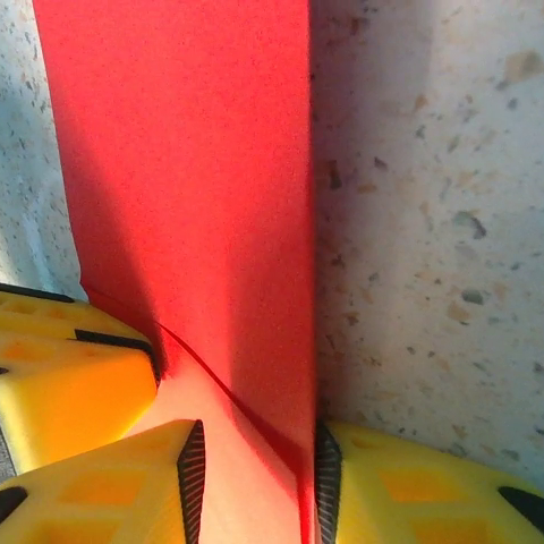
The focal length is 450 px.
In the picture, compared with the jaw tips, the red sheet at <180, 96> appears higher.
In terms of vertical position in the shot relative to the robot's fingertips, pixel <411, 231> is further up.
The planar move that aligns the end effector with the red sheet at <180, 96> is 1.4 cm to the left and 6.6 cm up.
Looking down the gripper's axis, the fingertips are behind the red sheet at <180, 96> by 1.8 cm.
